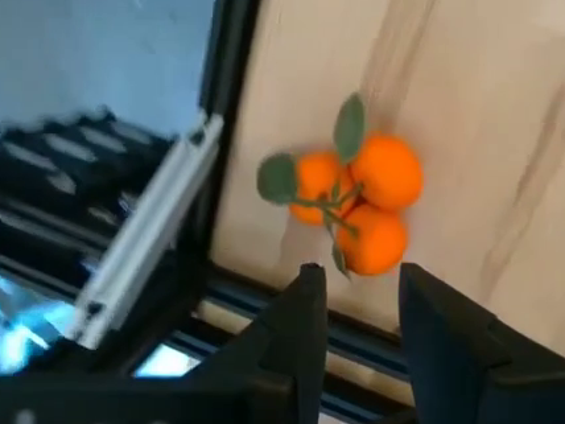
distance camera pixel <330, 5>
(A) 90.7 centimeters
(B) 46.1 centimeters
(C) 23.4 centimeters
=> C
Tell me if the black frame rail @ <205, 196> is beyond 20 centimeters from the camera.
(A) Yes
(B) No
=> A
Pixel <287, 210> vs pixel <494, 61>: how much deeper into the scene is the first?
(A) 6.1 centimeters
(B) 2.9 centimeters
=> A
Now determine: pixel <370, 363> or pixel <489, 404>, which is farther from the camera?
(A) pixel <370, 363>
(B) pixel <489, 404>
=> A
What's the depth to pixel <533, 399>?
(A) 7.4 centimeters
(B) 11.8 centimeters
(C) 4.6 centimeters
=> C
